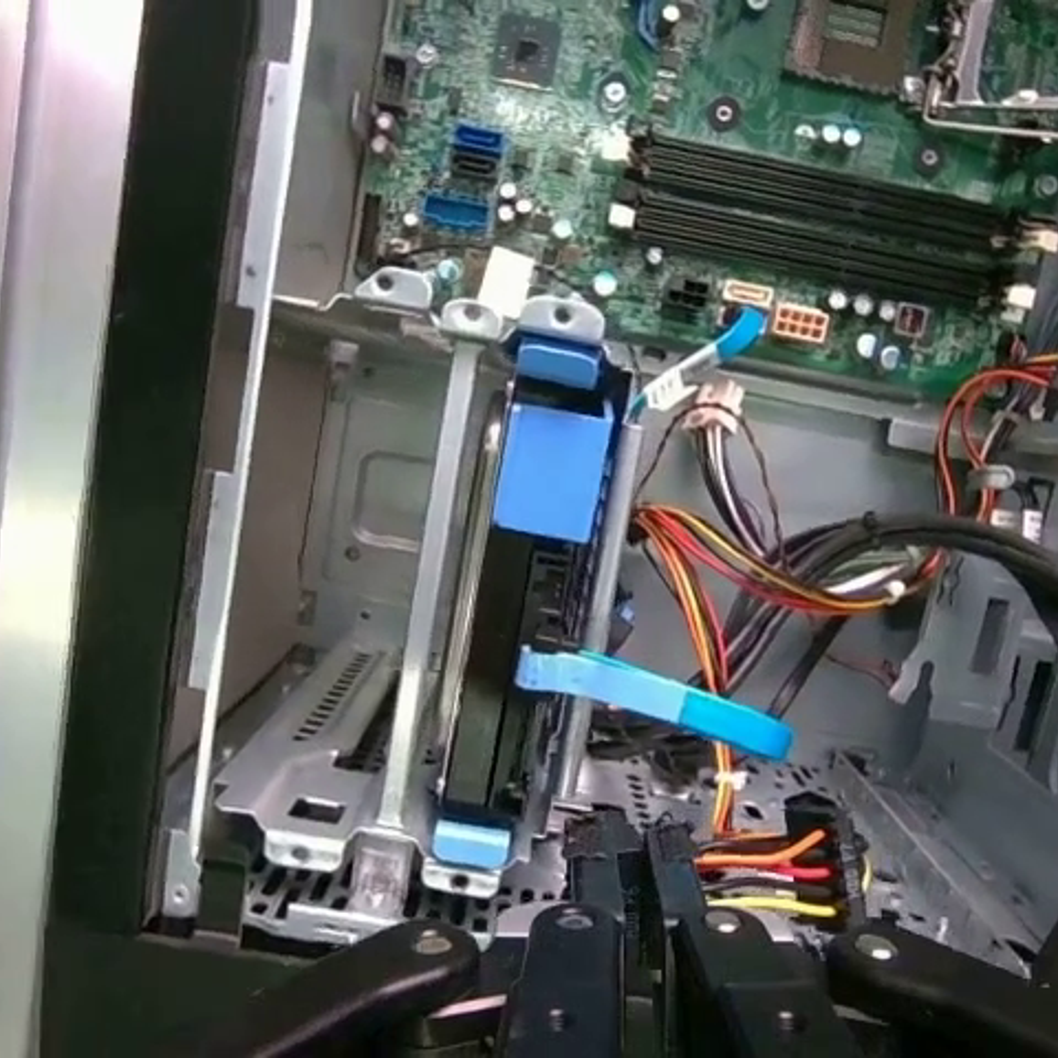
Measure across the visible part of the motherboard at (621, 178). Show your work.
Real size ≈ 24.7 cm
Endpoints: (368, 162), (1056, 206)
Size in the image = √((1056 - 368)² + (206 - 162)²) = 689 px
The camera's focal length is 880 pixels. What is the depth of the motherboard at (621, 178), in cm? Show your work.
Distance from the camera = focal length × real size / size in the image = 880 × 24.7 / 689 = 31.5 cm
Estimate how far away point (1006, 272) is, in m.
0.30
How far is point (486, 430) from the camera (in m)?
0.19
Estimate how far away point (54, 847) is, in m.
0.17
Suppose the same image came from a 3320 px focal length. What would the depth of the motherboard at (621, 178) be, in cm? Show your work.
Distance from the camera = focal length × real size / size in the image = 3320 × 24.7 / 689 = 119.0 cm
